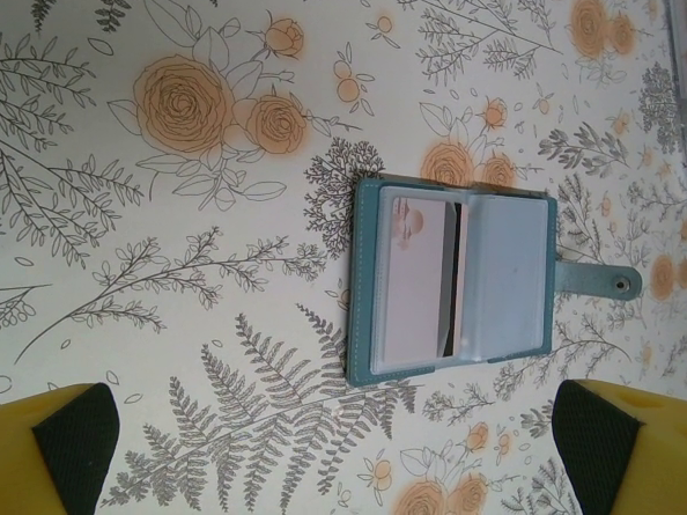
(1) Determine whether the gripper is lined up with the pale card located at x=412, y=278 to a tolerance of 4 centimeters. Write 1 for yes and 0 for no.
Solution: 0
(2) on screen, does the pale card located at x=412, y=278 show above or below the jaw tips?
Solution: above
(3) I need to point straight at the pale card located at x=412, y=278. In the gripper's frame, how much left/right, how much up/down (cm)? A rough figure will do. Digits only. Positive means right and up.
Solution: [4, -5]
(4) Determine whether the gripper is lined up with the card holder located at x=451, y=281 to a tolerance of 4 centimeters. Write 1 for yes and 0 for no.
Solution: 0
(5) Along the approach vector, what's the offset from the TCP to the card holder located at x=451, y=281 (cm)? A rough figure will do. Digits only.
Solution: 15
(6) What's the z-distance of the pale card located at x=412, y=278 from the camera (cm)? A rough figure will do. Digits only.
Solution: 24
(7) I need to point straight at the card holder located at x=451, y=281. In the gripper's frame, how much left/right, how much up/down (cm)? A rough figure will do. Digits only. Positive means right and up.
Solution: [7, -6]
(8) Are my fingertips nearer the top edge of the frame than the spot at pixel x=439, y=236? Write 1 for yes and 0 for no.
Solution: 0
